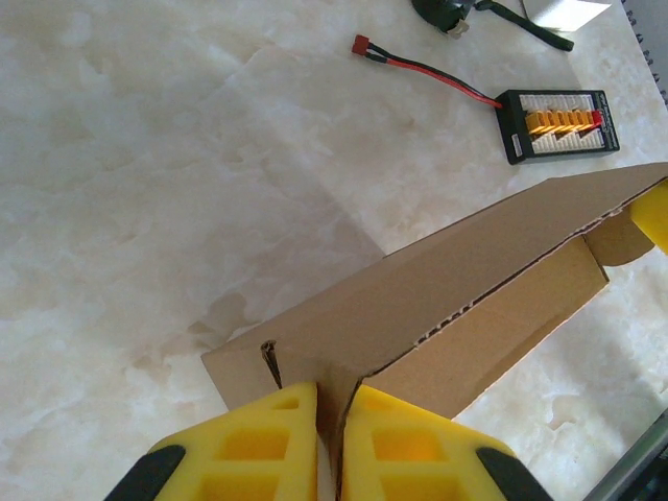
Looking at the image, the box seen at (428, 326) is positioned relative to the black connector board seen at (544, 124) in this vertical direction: down.
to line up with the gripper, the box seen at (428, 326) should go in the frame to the left.
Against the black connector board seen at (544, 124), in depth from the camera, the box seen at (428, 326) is closer.
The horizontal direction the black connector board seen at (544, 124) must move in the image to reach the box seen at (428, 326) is left.
